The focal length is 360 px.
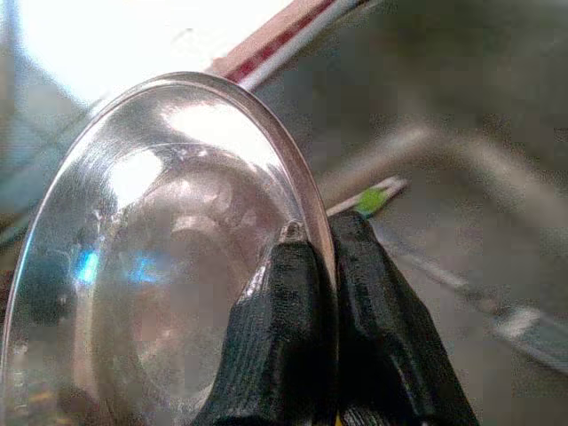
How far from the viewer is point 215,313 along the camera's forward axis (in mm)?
134

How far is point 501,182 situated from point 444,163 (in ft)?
0.166

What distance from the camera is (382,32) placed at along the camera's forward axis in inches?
10.24

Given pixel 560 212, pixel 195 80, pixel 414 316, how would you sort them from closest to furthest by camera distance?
pixel 414 316, pixel 195 80, pixel 560 212

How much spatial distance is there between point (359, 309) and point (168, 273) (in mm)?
115

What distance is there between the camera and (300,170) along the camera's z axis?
0.300 feet

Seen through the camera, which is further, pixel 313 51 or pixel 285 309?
pixel 313 51

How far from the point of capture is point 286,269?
0.236ft

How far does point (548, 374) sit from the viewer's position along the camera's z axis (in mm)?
182

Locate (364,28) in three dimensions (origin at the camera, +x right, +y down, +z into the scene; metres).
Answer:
(0.059, -0.132, 0.261)

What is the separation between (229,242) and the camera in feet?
0.457

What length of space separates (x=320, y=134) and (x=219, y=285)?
0.212m

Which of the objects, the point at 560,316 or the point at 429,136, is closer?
the point at 560,316

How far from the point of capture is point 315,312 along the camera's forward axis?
0.065 meters

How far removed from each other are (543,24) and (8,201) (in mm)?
485

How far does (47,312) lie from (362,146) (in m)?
0.267

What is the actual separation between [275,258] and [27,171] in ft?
1.333

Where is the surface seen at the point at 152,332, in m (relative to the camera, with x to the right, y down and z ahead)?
(-0.058, 0.055, 0.157)

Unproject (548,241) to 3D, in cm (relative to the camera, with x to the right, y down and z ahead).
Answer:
(16.5, 2.1, 22.0)

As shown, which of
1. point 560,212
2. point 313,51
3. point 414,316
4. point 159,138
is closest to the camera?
point 414,316

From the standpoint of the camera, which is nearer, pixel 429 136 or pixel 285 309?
pixel 285 309

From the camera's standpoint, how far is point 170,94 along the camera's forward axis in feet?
0.445

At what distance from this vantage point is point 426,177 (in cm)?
30.2
